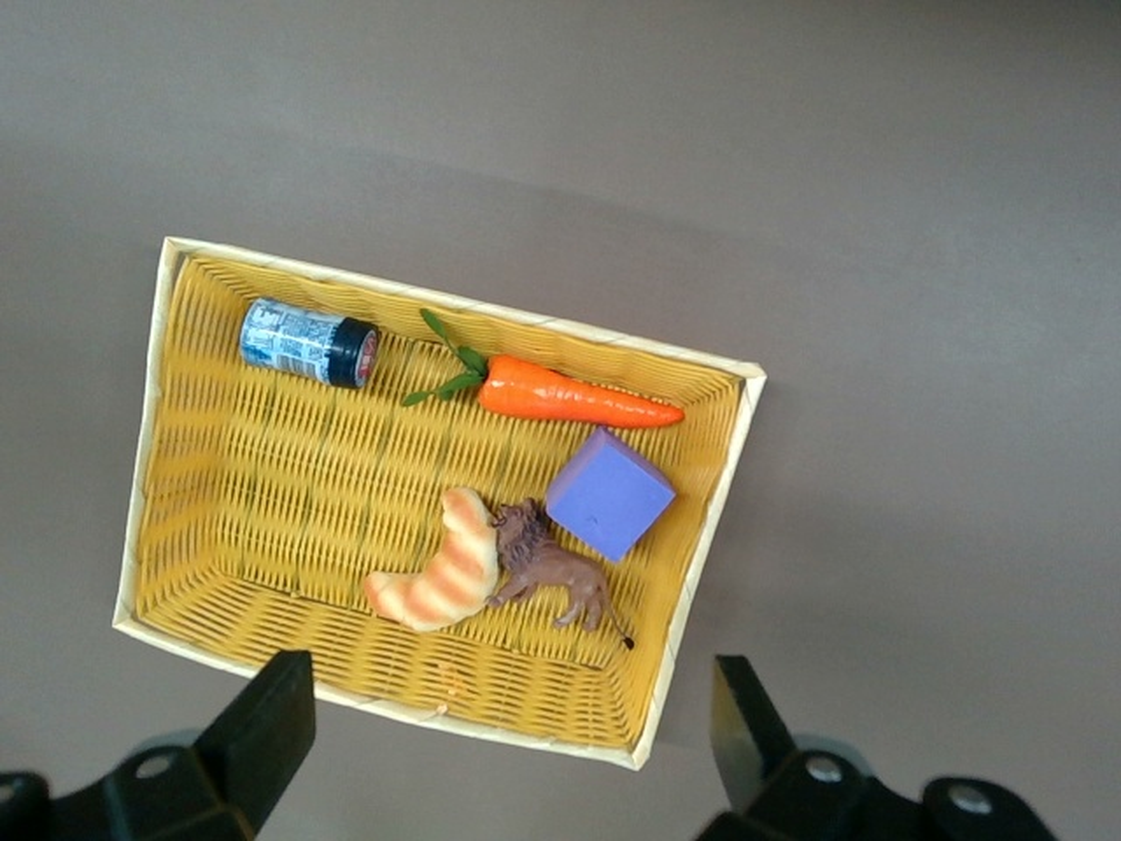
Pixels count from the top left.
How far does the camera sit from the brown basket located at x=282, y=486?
20.1in
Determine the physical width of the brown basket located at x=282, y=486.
14.9in
